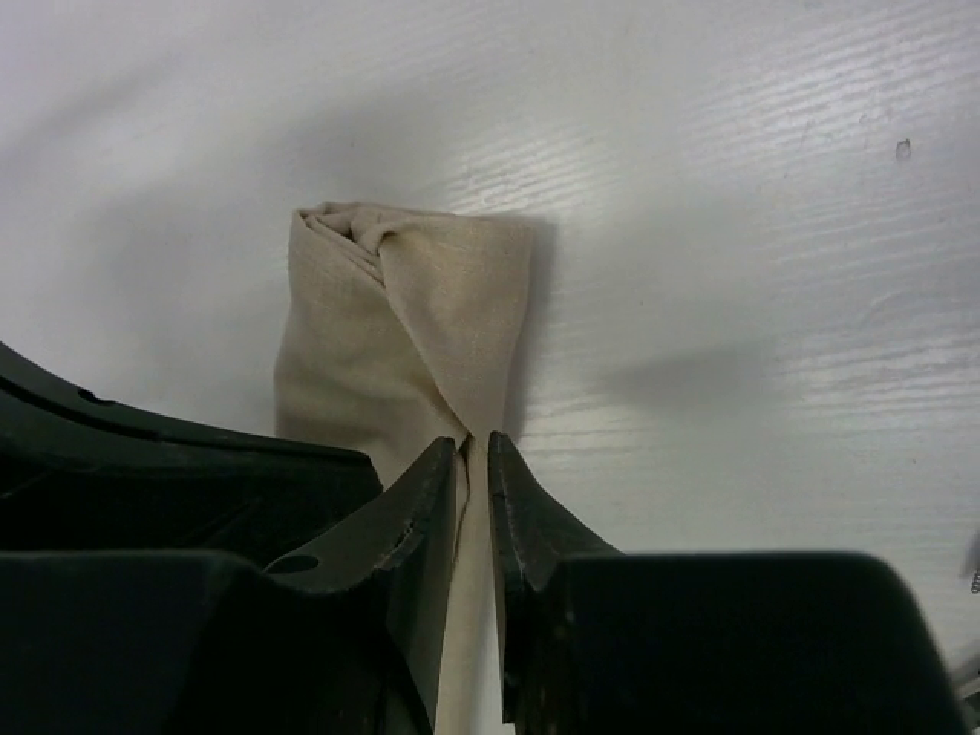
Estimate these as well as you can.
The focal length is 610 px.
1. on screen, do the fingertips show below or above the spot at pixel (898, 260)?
The fingertips appear below the spot at pixel (898, 260) in the picture.
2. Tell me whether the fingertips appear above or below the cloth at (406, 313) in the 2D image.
The fingertips appear below the cloth at (406, 313) in the 2D image.
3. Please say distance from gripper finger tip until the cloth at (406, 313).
The gap from the gripper tips to the cloth at (406, 313) is around 56 mm.
